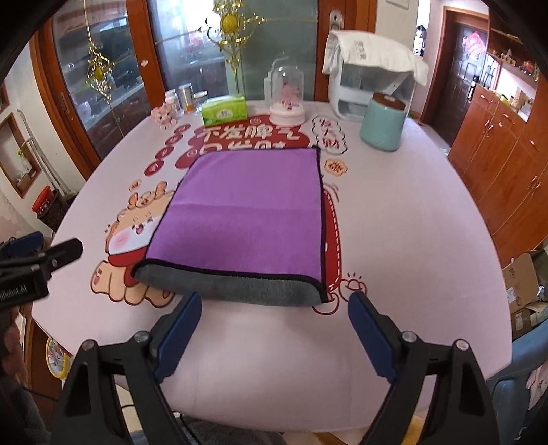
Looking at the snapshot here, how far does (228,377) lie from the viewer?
0.701ft

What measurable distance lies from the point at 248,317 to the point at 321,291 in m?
0.10

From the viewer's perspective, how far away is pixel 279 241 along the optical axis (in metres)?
0.32

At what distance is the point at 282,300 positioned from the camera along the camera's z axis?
0.26 meters

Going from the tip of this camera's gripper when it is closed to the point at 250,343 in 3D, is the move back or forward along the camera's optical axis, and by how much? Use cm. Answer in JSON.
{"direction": "forward", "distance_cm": 11.1}

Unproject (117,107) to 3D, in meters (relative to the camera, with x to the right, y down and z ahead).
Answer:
(-1.296, -1.057, 1.115)

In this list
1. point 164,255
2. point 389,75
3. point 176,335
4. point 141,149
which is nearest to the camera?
point 176,335

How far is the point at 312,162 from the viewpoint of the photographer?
41.9 centimetres

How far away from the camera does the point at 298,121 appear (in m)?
0.52

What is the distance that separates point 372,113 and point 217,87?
0.60 meters

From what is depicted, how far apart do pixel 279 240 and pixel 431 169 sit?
18.76 inches

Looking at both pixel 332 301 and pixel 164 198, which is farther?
pixel 164 198

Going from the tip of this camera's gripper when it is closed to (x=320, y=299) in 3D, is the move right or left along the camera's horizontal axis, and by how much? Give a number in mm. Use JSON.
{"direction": "right", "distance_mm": 57}

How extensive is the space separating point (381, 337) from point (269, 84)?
2.358ft

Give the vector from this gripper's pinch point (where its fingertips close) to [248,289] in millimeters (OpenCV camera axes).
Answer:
(-36, 34, 136)

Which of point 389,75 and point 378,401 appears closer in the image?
point 378,401

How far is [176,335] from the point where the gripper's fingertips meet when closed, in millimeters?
68

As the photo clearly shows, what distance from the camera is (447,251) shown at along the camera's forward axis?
0.30 metres

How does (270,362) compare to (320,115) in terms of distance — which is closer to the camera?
(270,362)

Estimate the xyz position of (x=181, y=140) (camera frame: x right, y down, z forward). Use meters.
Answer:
(-0.270, -0.275, 0.519)

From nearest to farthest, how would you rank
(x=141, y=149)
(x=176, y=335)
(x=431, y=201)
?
(x=176, y=335) < (x=431, y=201) < (x=141, y=149)

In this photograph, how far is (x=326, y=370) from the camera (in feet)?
0.71

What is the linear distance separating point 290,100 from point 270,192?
323mm

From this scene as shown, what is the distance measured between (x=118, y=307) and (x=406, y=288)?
0.46 metres

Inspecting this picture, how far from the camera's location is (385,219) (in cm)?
34.2

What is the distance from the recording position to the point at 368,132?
0.46 meters

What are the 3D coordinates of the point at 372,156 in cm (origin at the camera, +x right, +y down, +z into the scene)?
(23.9, -19.5, 44.9)
